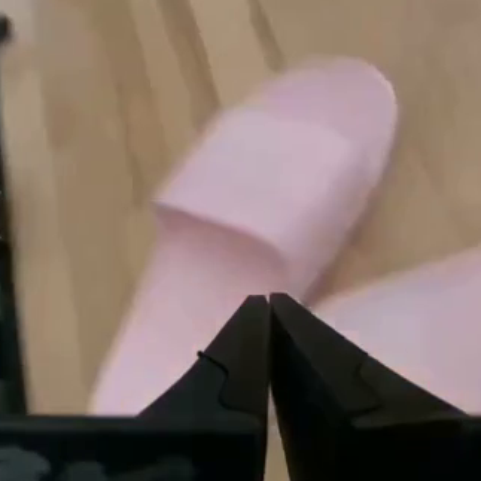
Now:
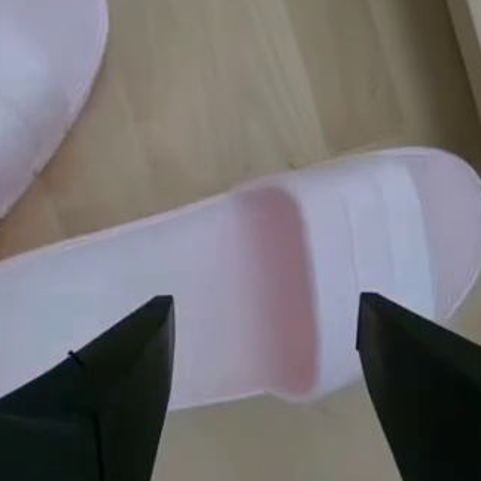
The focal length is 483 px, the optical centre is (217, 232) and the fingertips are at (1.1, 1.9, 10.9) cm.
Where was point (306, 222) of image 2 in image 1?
out of view
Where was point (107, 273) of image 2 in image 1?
[418, 309]
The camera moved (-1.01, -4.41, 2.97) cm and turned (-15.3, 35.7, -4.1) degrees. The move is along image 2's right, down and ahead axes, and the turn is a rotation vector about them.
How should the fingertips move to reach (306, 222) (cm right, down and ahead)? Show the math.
In image 1: out of view, so can't triangulate
Depth by eye ≈ 19.2 cm
Right of the camera = (x - centre x) * depth / focal length = (306 - 217) * 19.2 / 483 = 3.5 cm
Down from the camera = (y - centre y) * depth / focal length = (222 - 232) * 19.2 / 483 = -0.4 cm
Offset = (right, down, depth) - fingertips = (3.5, -0.4, 19.2) - (1.1, 1.9, 10.9) = (2.4, -2.3, 8.3) cm
Between the fingers? no
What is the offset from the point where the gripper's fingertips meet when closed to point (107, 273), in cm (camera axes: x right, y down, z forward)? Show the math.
In image 1: (418, 309)
Lens distortion: small
Corrected for the turn = (418, 309) rotated by (15.3, -35.7, 4.1) degrees = (102, 177)
Disparity in y = 177 - 273 = -96 px
Pixels from centre = 177 - 232 = -55 px
Depth = (focal length * move down - pixels from centre * move ahead) / disparity = (483 * (-4.41) - (-55) * 2.97) / (-96) = (-2130.03 - (-163.35)) / (-96) = -1966.68 / (-96) = 20.5 cm
Right of the camera = (x - centre x) * depth / focal length = (107 - 217) * 20.5 / 483 = -4.7 cm
Down from the camera = (y - centre y) * depth / focal length = (273 - 232) * 20.5 / 483 = 1.7 cm
Offset = (right, down, depth) - fingertips = (-4.7, 1.7, 20.5) - (1.1, 1.9, 10.9) = (-5.8, -0.2, 9.6) cm
Between the fingers? no
